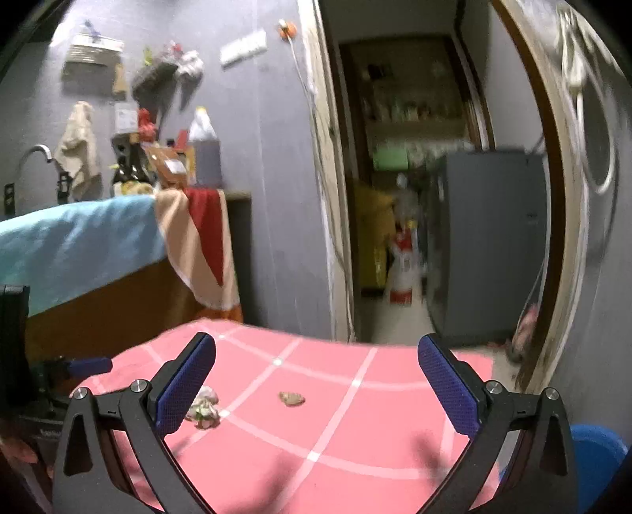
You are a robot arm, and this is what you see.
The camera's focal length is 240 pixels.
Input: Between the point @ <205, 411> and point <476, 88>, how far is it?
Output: 207.6 centimeters
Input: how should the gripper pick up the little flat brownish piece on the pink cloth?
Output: pinch it gently by its edges
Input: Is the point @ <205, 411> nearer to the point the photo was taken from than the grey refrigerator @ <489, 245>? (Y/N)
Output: Y
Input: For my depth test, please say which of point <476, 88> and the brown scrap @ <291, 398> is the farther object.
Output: point <476, 88>
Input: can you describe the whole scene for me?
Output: a black gripper with blue pads is open over a pink surface with a white line pattern, where two small objects are lying. to the left there's a counter draped with colourful cloth and holding bottles and other items against a grey wall. an open doorway at the back leads to a room with a big grey appliance and cluttered shelves.
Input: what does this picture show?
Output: a two-fingered gripper is reaching over a pink cloth with white lines and a couple of small items on it, with a doorway into another room behind.
